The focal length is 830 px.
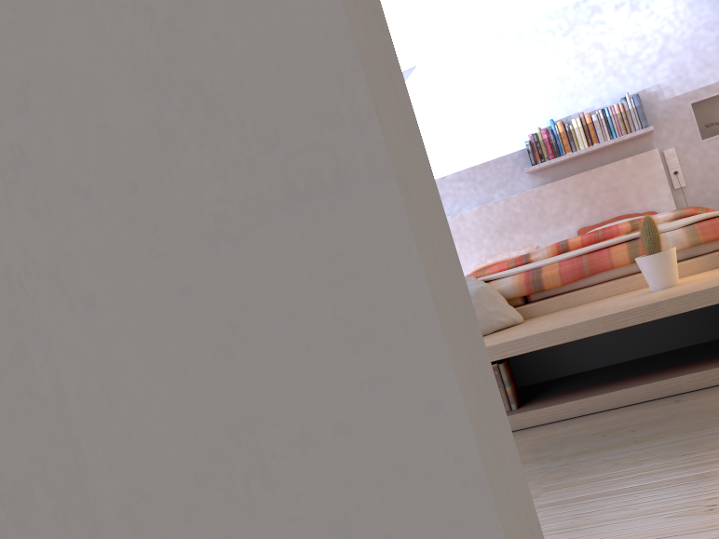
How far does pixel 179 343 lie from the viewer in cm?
99

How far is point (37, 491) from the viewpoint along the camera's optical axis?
1070mm

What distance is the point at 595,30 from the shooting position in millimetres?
6181

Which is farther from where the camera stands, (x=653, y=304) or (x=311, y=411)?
(x=653, y=304)

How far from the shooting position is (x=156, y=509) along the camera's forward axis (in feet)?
3.34

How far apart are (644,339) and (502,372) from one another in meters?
0.67

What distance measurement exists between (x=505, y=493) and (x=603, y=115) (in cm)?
546

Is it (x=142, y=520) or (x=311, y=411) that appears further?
(x=142, y=520)

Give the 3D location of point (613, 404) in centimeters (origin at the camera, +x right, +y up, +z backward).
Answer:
(83, -44, -274)

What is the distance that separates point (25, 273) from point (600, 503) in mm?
1362

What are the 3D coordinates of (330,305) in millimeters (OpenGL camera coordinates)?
(-33, -41, -932)

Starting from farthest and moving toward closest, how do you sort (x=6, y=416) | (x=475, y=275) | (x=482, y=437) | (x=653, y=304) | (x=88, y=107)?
(x=475, y=275) → (x=653, y=304) → (x=6, y=416) → (x=88, y=107) → (x=482, y=437)

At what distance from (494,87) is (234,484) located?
228 inches

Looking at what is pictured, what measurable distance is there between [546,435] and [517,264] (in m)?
2.75

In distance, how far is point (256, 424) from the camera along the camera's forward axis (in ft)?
3.18

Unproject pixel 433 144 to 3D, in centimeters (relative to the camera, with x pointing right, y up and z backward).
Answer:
(58, 98, -658)

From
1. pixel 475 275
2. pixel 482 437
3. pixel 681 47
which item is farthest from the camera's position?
pixel 681 47

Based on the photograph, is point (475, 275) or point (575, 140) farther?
point (575, 140)

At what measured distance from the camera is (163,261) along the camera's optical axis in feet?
3.26

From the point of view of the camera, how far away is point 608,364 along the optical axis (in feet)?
10.7

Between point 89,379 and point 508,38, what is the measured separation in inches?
230

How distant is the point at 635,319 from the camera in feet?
8.88

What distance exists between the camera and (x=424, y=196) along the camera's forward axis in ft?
3.32
